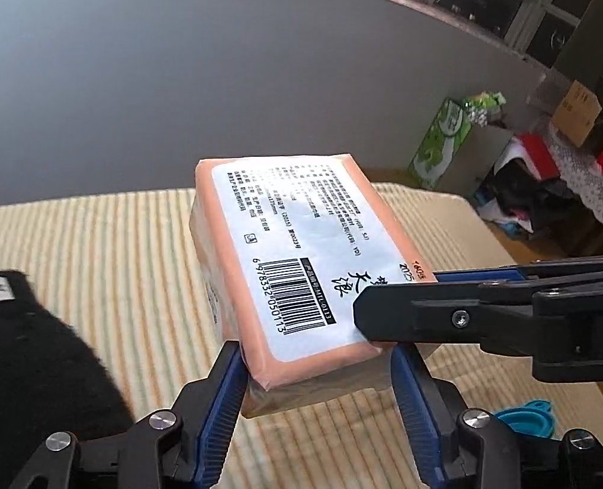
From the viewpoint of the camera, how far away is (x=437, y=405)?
8.0cm

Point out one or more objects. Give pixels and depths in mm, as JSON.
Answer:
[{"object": "tissue pack", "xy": [294, 269], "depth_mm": 134}]

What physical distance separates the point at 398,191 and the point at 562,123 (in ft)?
2.836

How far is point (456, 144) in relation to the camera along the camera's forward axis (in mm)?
807

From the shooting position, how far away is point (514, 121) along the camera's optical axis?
37.82 inches

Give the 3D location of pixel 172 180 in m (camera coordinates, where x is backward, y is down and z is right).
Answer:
(-0.708, -0.131, -0.263)

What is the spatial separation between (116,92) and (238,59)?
217 mm

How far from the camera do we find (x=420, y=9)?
1.990ft

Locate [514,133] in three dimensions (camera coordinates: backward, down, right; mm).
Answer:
(-856, -312, 584)

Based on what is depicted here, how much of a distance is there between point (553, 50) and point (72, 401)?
2.359m

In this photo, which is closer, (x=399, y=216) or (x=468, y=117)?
(x=399, y=216)

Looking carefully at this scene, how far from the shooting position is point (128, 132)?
23.16 inches

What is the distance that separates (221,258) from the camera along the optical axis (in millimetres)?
134

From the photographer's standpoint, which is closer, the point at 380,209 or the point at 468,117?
the point at 380,209

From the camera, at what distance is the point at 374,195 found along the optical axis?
0.168 m

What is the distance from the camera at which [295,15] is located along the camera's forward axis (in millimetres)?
542

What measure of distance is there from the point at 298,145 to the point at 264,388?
71.4cm

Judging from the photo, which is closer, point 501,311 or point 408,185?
point 501,311
